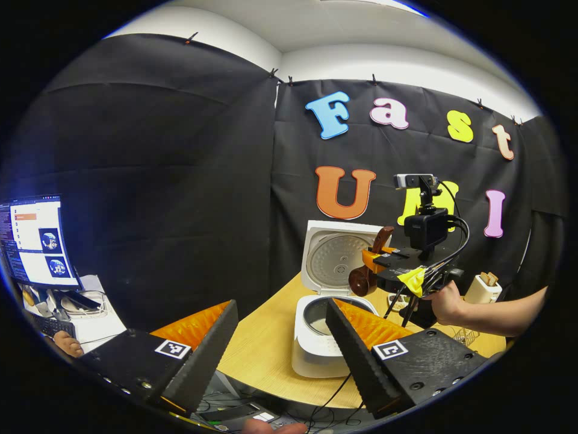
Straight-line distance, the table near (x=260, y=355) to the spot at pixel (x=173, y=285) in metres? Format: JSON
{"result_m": 0.523}
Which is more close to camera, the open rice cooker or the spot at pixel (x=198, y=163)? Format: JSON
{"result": "open rice cooker"}
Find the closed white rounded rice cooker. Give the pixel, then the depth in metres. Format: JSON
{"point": null, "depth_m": null}
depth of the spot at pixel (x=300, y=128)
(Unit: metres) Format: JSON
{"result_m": 0.966}
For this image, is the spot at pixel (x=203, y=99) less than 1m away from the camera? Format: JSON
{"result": true}
